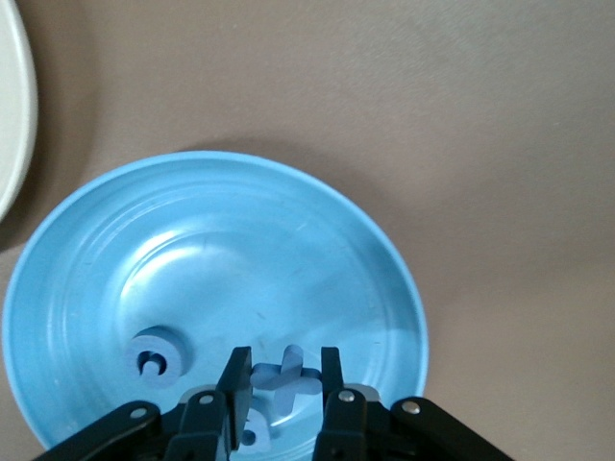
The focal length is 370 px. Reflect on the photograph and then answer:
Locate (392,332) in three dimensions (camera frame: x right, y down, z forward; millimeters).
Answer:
(41, 50, 185)

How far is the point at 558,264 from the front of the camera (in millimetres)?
191

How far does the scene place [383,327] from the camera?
18.7 centimetres

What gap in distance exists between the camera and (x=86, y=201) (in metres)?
0.159

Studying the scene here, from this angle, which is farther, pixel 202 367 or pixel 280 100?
pixel 202 367

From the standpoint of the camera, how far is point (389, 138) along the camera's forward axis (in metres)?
0.176

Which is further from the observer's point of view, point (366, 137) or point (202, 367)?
point (202, 367)

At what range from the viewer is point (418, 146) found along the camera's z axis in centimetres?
17.7

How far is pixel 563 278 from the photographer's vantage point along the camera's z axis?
0.634 ft

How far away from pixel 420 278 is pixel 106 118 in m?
0.172

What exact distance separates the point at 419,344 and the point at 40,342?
0.185 m

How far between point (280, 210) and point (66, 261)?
0.105 meters

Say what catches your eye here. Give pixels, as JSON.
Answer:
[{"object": "blue ring-shaped letter", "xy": [155, 357]}]

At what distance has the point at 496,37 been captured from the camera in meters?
0.165

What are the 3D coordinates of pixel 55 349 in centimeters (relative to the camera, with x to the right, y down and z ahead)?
(-13.0, 6.0, 18.8)

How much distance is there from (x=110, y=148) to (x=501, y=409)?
0.828ft

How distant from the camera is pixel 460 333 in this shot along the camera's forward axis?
0.658ft
